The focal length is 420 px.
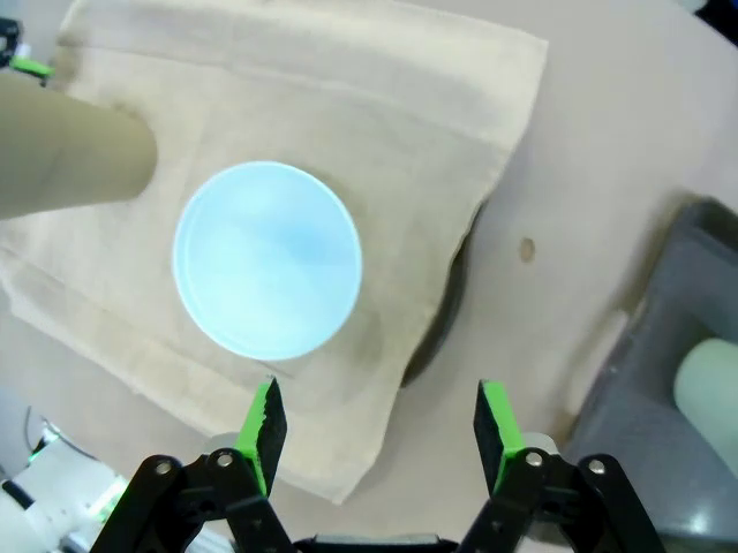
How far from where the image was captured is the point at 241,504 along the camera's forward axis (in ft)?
0.305

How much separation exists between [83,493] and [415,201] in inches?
23.35

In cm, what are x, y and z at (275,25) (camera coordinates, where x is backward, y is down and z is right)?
(-24.6, -18.0, -6.9)

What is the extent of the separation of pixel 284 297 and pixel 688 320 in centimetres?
28.7

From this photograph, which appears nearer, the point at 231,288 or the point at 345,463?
the point at 231,288

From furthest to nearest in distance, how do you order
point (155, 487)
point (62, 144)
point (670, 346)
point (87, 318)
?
point (87, 318) → point (670, 346) → point (62, 144) → point (155, 487)

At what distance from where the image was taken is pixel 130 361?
0.300 m

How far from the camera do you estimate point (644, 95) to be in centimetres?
23.1

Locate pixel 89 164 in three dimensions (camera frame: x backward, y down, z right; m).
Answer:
(-0.201, -0.072, -0.170)

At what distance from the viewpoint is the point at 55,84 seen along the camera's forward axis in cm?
27.5

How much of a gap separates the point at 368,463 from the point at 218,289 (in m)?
0.154

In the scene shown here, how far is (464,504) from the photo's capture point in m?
0.305

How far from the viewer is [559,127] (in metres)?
0.246

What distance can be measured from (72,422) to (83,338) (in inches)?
5.47

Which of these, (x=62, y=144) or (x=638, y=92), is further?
(x=638, y=92)

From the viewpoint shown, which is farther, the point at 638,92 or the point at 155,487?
the point at 638,92

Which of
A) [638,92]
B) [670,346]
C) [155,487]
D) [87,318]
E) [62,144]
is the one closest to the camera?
[155,487]

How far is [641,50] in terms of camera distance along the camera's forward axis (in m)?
0.224

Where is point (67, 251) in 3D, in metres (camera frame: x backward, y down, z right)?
(-0.307, -0.030, -0.278)

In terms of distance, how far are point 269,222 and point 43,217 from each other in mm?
271

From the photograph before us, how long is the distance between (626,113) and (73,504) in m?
0.754

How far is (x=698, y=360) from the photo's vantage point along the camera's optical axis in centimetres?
23.7

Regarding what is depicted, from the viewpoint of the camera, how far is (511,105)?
0.226m
